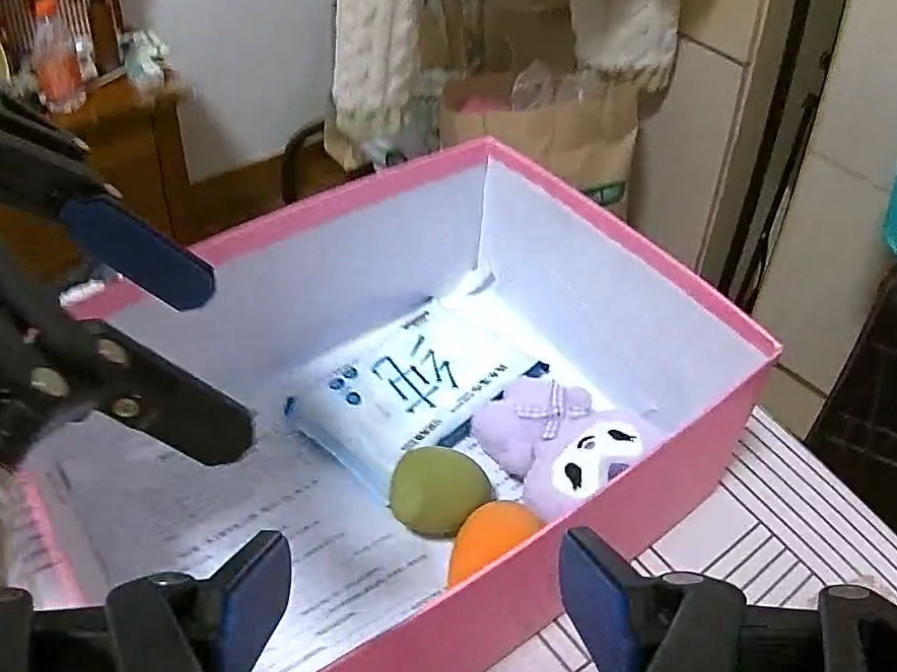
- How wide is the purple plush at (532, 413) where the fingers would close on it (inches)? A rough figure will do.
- 2 inches.
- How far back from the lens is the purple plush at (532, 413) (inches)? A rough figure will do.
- 15 inches.
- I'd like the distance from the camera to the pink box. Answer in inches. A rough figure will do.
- 16 inches.
